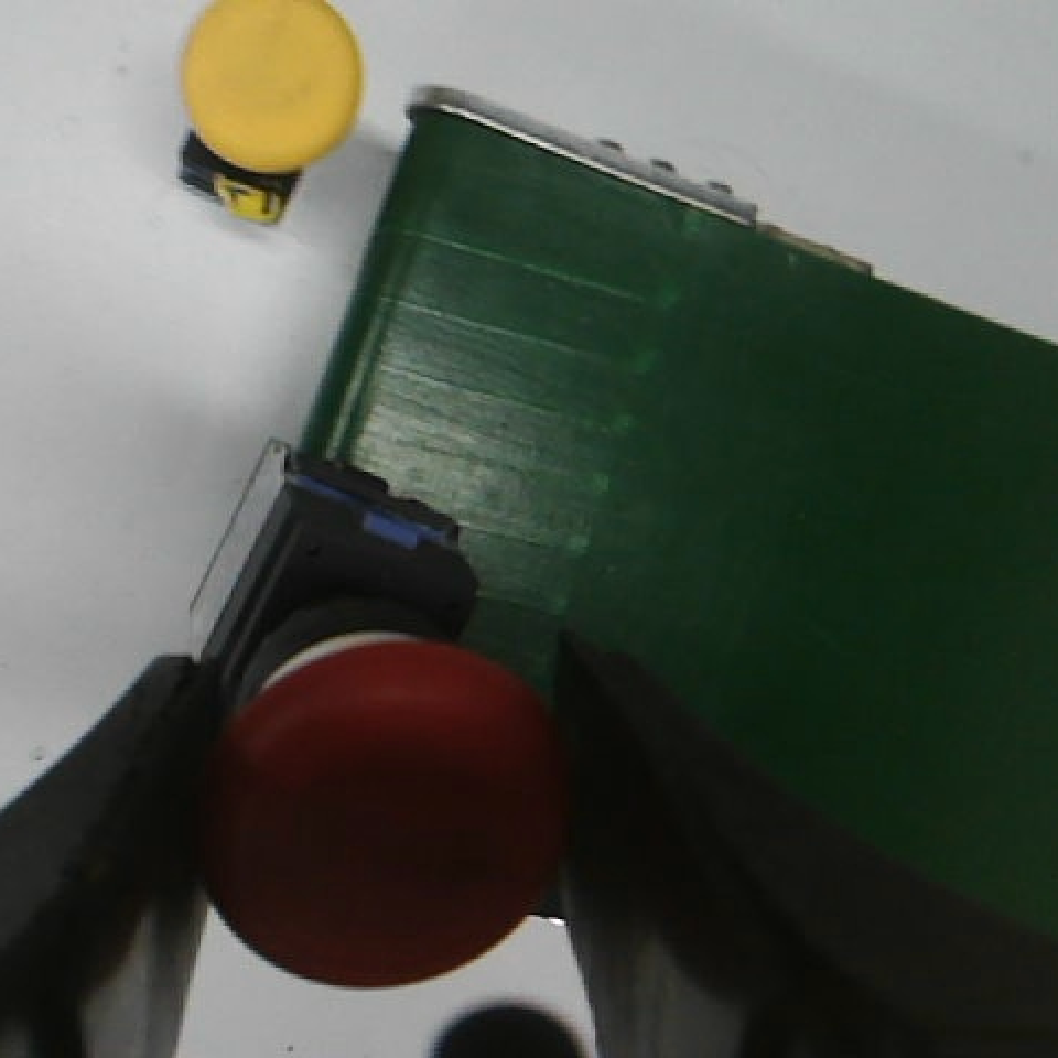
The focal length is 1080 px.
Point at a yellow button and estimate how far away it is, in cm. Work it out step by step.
Position in the image: (267, 89)
Edge pixels: (186, 112), (358, 112)
Span in pixels = 358 - 186 = 172 px
True span ≈ 3.5 cm
Depth = focal length * true span / span in pixels = 1080 * 3.5 / 172 = 22.0 cm
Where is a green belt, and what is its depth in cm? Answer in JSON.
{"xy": [735, 552], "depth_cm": 25.4}
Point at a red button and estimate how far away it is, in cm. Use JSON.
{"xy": [386, 812], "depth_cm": 10.4}
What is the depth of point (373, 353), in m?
0.238
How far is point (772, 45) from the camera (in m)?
0.316
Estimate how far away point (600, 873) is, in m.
0.106
